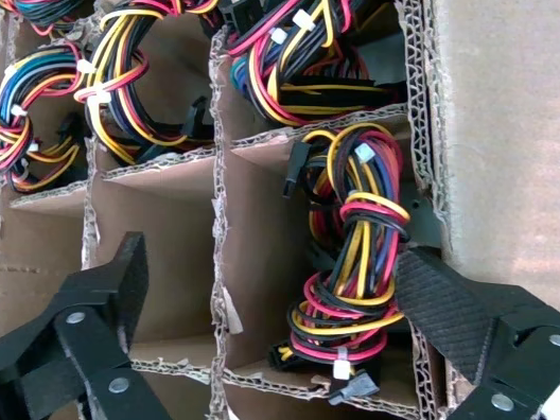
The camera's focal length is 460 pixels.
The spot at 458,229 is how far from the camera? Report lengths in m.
0.139m, roughly.
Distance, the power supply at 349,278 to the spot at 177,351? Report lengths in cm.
Around 11.0cm, point to point.
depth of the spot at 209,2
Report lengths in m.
That's 0.231m.
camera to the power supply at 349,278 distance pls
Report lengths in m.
About 0.152m.
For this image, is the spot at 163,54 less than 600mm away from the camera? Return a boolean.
True
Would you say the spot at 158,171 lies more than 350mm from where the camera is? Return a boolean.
False
